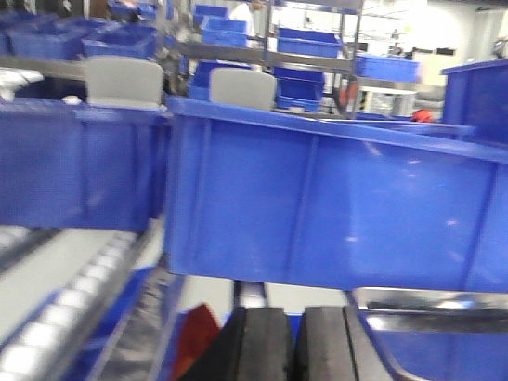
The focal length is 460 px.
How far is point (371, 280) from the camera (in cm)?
49.4
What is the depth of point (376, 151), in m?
0.456
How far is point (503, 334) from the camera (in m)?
0.467
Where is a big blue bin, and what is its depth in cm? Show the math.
Pixel: (283, 199)
Edge pixels: (362, 284), (385, 130)
Apparent size = √((385 − 362)² + (284 − 130)²) = 156 px
Physical size ≈ 16.6 cm
Depth = focal length × physical size / apparent size = 460 × 16.6 / 156 = 48.9 cm
